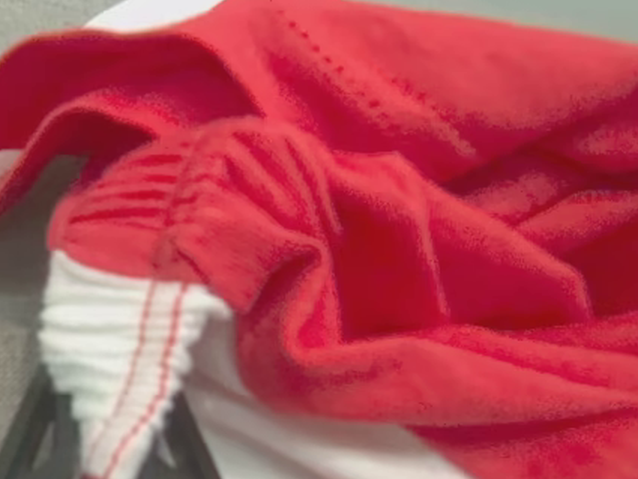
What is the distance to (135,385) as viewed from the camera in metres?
0.08

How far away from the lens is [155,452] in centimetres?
8.0

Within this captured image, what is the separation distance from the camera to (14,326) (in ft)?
0.41

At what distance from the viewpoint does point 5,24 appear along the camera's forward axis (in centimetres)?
19.9

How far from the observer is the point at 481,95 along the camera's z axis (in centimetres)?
13.2

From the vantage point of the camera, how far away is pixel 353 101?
126 millimetres
